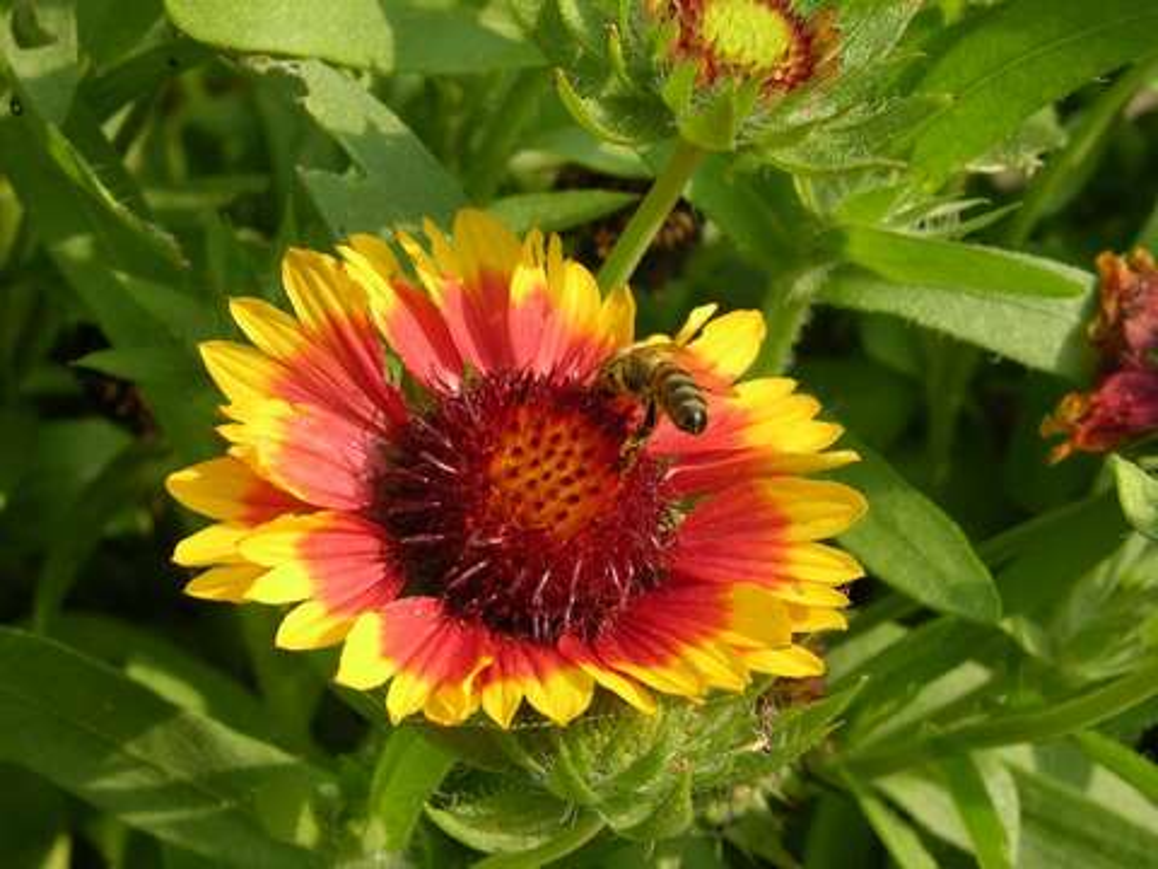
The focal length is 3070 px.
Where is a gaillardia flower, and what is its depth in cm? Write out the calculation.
Position in the image: (512, 486)
Opposite edges: (227, 413), (860, 573)
Span in pixels = √((860 - 227)² + (573 - 413)²) = 653 px
True span ≈ 6.5 cm
Depth = focal length × true span / span in pixels = 3070 × 6.5 / 653 = 30.6 cm
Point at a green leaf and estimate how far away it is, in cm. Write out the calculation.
Position in the image: (975, 317)
Opposite edges: (826, 281), (1086, 343)
Span in pixels = √((1086 - 826)² + (343 - 281)²) = 267 px
True span ≈ 3.0 cm
Depth = focal length × true span / span in pixels = 3070 × 3.0 / 267 = 34.5 cm
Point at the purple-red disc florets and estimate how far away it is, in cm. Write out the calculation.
Position in the image: (527, 505)
Opposite edges: (392, 450), (664, 563)
Span in pixels = √((664 - 392)² + (563 - 450)²) = 295 px
True span ≈ 3.0 cm
Depth = focal length × true span / span in pixels = 3070 × 3.0 / 295 = 31.2 cm
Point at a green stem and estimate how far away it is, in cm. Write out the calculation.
Position in the image: (650, 216)
Opposite edges: (604, 288), (693, 146)
Span in pixels = √((693 - 604)² + (288 - 146)²) = 168 px
True span ≈ 1.7 cm
Depth = focal length × true span / span in pixels = 3070 × 1.7 / 168 = 31.1 cm
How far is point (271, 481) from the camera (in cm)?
28.9
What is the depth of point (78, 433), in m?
0.40
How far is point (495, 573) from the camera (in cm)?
30.4
